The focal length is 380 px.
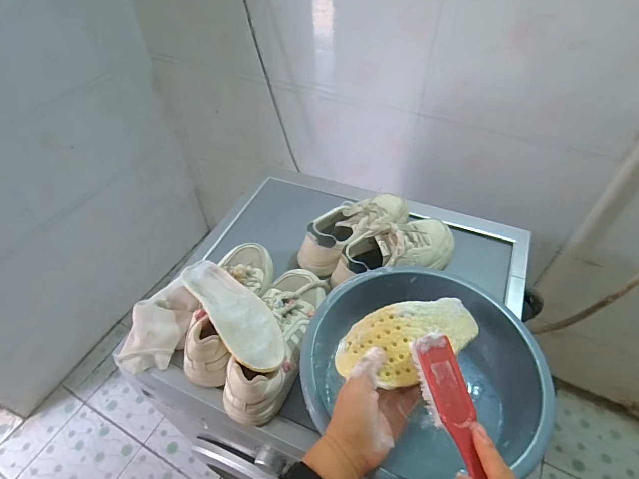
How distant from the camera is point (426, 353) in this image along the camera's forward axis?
1.206 ft

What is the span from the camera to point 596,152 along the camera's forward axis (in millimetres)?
877

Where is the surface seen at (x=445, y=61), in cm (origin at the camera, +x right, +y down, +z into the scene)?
(28.9, -40.8, 90.9)

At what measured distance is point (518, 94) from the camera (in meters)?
0.878

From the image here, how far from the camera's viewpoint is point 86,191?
4.327 feet

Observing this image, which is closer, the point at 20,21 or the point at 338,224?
the point at 338,224

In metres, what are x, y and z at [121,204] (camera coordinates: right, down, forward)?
(-0.768, -0.129, 1.443)

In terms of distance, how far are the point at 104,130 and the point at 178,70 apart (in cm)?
34.3

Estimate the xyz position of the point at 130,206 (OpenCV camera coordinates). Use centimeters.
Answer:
(-74.9, -12.5, 147.9)

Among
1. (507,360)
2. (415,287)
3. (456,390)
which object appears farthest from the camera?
(415,287)

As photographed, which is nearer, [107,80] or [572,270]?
[572,270]

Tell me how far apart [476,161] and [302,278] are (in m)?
0.626

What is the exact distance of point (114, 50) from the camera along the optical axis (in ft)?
4.090

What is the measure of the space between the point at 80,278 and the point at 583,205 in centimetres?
162.8

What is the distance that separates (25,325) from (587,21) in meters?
1.760

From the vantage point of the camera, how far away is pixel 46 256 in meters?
1.276

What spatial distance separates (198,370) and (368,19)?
860 millimetres

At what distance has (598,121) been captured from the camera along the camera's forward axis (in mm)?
844

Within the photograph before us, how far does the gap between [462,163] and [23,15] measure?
1.245 metres

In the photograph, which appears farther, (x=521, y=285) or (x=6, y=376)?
(x=6, y=376)

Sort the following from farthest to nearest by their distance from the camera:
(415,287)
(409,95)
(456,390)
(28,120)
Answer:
(28,120)
(409,95)
(415,287)
(456,390)

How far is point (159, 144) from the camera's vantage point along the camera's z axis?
1.491m

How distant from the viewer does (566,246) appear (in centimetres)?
103.9
